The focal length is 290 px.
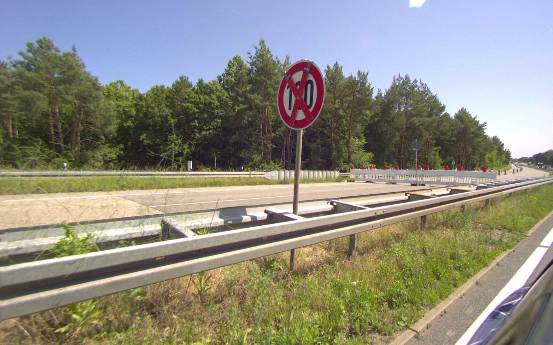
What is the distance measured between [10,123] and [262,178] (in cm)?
3637

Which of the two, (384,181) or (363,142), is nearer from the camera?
(384,181)

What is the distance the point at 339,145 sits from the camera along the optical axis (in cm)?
4108

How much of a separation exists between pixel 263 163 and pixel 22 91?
85.9ft

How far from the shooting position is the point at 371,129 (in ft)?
160

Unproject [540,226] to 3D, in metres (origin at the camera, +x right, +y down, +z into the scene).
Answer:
(7.04, 1.44, 7.51)

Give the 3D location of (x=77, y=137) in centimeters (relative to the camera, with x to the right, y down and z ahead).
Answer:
(-2342, -363, 3438)

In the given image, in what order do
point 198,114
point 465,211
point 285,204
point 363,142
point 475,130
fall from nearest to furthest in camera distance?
point 465,211 → point 285,204 → point 198,114 → point 363,142 → point 475,130

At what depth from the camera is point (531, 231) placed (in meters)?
6.74

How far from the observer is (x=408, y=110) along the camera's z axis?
45829 mm

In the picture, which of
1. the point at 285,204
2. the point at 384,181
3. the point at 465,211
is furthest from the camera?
the point at 384,181

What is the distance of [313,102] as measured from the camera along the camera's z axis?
10.2 ft

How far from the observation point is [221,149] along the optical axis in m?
39.0

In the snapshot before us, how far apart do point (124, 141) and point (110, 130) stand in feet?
31.7

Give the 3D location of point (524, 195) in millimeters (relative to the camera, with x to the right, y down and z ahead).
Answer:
(10605, 1063, 12073)

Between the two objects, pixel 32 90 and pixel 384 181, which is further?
pixel 32 90

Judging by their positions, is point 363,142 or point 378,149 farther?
point 378,149

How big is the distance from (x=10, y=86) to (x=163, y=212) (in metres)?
32.6

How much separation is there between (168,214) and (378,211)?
4761 mm

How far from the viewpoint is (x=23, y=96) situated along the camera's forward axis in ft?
90.3

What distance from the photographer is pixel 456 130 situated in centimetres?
6606

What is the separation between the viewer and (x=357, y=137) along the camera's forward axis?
46639mm

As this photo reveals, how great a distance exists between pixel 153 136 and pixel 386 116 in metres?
36.0
